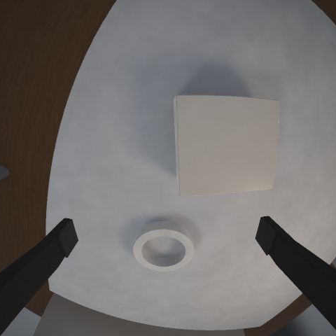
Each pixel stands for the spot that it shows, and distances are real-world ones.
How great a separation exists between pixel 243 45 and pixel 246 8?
0.08 metres

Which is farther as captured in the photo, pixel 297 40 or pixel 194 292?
pixel 194 292

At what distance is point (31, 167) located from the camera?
3.789 feet

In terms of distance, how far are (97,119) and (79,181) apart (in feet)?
0.34

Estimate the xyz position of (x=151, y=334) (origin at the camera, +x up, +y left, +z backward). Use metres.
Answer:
(-0.645, 0.066, -0.463)

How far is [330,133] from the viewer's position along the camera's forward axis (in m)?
0.24

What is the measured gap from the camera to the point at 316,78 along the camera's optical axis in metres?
0.21

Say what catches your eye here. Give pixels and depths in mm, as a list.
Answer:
- box (224, 144): 183 mm

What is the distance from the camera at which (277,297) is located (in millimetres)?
397

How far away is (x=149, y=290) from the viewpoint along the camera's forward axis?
0.35 meters

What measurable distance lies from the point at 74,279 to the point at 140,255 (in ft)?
0.80

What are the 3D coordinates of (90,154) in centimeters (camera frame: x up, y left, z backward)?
(2.0, 11.8, -25.0)

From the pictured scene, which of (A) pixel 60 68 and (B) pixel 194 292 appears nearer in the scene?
(B) pixel 194 292

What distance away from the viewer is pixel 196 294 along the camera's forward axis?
35.6cm

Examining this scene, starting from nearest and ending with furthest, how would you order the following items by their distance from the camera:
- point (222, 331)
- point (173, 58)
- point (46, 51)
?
point (173, 58) < point (222, 331) < point (46, 51)

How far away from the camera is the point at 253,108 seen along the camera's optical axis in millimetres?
171

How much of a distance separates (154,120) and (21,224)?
6.532ft

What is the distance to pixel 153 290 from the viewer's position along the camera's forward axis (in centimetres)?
34.8
